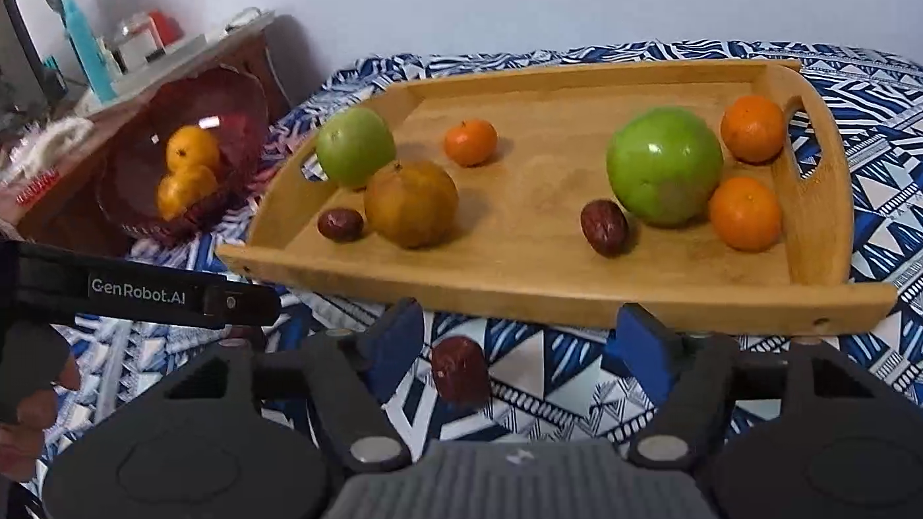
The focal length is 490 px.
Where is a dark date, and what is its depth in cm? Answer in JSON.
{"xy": [606, 229], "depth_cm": 23.1}
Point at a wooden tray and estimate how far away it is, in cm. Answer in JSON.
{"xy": [518, 258], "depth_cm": 25.2}
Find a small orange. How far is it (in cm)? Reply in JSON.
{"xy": [745, 208], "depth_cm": 20.7}
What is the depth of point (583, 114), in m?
0.368
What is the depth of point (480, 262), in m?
0.257
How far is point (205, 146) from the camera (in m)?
0.447
